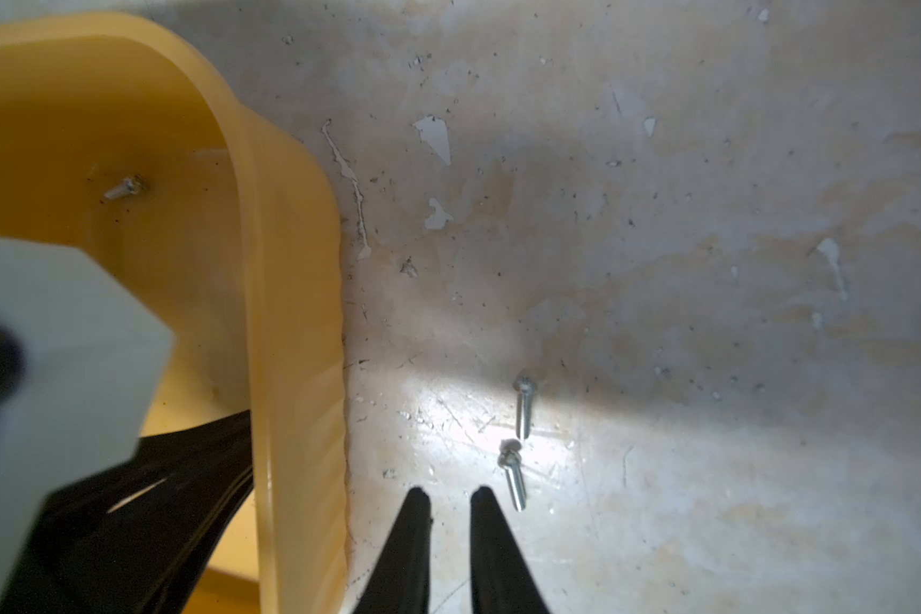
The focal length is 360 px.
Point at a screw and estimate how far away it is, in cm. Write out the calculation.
Position in the image: (525, 387)
Edges: (524, 376), (524, 439)
Apparent size = 439 − 376 = 63 px
True size ≈ 2.4 cm
Distance = focal length × true size ÷ apparent size = 360 × 2.4 ÷ 63 = 13.7 cm
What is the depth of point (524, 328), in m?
0.14
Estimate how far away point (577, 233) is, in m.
0.13
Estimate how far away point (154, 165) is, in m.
0.17
